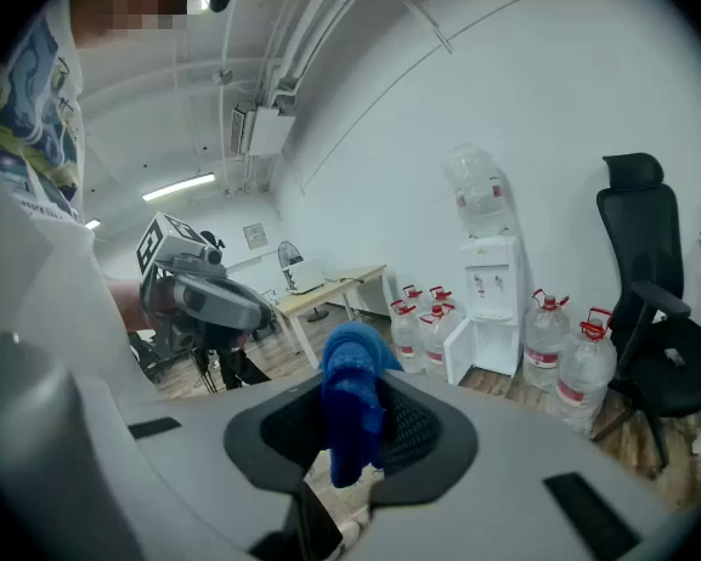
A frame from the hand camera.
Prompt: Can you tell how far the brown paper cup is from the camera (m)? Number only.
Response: Not visible

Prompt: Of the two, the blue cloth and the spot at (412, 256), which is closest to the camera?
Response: blue cloth

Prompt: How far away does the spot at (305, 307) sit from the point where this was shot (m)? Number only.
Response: 1.31

